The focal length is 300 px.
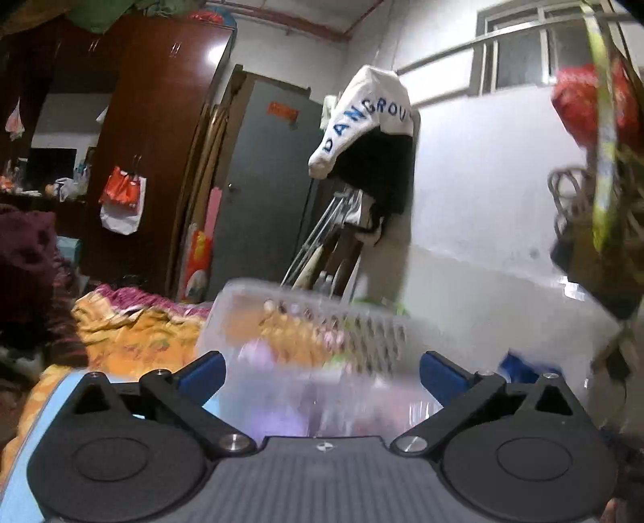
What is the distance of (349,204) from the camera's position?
1.625 metres

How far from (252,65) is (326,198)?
155.1cm

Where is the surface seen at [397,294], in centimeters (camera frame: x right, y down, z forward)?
(32.9, 3.6, 128.3)

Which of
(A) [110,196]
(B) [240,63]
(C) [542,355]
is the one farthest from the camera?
(B) [240,63]

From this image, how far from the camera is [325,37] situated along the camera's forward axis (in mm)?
2236

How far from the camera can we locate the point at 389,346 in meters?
0.387

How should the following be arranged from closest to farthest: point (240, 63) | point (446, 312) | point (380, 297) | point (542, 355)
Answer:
1. point (542, 355)
2. point (446, 312)
3. point (380, 297)
4. point (240, 63)

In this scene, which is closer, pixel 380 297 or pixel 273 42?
pixel 380 297

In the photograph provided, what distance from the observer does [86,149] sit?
1.837 meters

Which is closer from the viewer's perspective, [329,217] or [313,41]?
[329,217]

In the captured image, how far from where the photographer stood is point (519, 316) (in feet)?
2.358

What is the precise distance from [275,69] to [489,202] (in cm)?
251.6

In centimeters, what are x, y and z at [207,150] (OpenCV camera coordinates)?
(-95.6, -113.8, 219.8)

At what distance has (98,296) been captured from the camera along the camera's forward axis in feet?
2.950

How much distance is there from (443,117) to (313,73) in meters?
1.997

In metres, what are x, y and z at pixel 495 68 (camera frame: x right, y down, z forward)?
(0.776, -0.970, 0.900)

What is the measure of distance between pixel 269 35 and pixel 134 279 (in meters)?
2.606

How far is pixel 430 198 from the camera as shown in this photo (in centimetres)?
115.2

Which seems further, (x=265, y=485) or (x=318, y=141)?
(x=318, y=141)

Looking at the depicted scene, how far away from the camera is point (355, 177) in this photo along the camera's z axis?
3.844ft

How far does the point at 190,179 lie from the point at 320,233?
1179 mm

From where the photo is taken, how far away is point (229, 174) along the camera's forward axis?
90.87 inches

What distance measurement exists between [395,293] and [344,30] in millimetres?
2678
